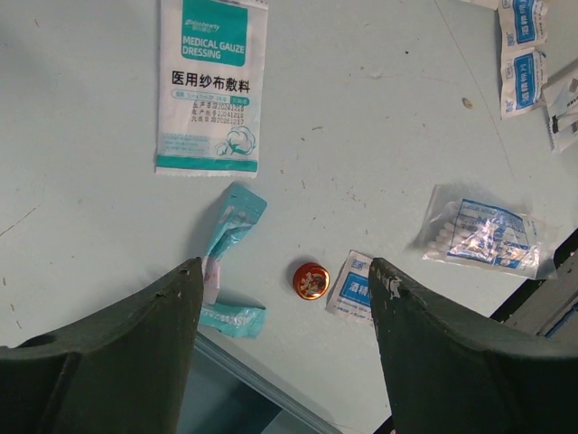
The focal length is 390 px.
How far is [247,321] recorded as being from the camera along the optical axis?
0.256 m

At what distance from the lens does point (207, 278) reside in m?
0.238

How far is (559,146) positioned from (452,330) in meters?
0.334

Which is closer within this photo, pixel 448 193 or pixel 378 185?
pixel 378 185

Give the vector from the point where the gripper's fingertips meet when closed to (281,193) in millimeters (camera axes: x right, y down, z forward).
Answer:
(-3, -34, 104)

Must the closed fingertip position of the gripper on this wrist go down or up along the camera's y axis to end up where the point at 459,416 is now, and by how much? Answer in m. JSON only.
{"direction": "down", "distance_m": 0.017}

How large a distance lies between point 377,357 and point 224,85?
0.785 ft

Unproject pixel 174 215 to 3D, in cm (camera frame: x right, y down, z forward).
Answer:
(-6.8, -0.1, 23.2)

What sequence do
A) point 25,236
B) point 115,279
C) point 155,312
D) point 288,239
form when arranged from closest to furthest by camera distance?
1. point 155,312
2. point 25,236
3. point 115,279
4. point 288,239

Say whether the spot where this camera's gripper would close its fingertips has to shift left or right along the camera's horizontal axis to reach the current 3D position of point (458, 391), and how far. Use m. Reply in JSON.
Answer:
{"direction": "right", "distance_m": 0.033}

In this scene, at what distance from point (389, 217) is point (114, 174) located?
18.8cm

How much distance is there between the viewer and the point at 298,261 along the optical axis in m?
0.270

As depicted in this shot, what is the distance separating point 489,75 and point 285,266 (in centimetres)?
20.9

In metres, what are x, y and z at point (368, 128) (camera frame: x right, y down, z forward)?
(0.054, -0.060, 0.265)

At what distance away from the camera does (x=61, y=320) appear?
22.3 centimetres

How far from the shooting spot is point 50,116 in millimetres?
198

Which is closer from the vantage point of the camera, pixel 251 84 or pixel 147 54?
pixel 147 54

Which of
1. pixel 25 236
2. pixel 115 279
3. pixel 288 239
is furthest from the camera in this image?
pixel 288 239

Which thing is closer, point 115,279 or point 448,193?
point 115,279

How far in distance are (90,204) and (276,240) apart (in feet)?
0.373

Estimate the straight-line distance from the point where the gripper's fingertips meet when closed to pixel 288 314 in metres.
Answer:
0.137

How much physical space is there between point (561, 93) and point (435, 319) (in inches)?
12.73

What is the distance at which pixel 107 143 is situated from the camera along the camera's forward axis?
210mm

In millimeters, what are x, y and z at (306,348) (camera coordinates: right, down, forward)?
(13, 98, 290)

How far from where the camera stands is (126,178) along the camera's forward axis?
0.714ft

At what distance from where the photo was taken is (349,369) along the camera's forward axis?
310 mm

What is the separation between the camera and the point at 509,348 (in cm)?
6.3
